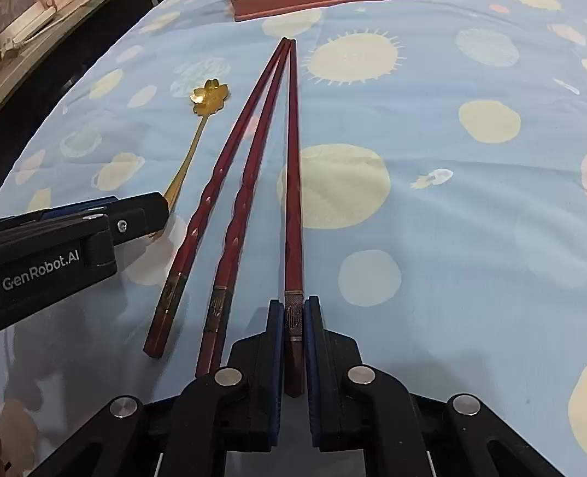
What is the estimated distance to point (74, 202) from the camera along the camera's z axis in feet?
0.671

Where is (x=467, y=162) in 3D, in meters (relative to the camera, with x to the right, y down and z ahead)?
(0.083, -0.036, 0.143)

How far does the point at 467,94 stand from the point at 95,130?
285 millimetres

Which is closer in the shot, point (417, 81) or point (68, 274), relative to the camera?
point (68, 274)

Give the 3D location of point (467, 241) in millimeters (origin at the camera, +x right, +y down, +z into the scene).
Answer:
(71, 2, 125)

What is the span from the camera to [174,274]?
0.150 metres

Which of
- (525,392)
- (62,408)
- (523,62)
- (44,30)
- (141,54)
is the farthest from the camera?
(44,30)

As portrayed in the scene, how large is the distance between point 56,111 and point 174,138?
24.1 cm

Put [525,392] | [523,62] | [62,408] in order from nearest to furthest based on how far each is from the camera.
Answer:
[525,392]
[62,408]
[523,62]

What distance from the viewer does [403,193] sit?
0.473 ft

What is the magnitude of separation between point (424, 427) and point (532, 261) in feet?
0.295

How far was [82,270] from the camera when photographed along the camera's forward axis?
8.8cm

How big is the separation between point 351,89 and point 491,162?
0.093m

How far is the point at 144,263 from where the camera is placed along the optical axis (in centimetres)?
16.1

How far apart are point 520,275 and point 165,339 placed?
15.1 cm

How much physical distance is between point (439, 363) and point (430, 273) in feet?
0.115

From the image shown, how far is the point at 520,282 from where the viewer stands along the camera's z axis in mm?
111

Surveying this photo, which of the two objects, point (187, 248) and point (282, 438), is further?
point (187, 248)

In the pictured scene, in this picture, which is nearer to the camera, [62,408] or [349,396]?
[349,396]

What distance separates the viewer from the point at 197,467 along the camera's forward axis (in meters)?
0.047

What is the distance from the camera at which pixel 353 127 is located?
0.171m

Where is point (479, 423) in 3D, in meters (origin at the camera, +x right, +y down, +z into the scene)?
(0.039, 0.039, 0.055)

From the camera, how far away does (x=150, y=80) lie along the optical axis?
10.41 inches
